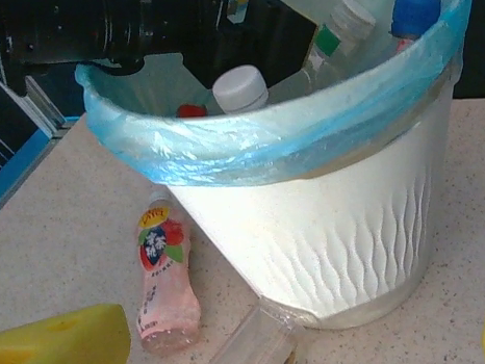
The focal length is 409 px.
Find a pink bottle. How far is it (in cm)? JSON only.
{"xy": [162, 278], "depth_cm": 43.6}
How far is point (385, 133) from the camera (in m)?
0.22
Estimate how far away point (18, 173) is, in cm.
81.2
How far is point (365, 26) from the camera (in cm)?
35.9
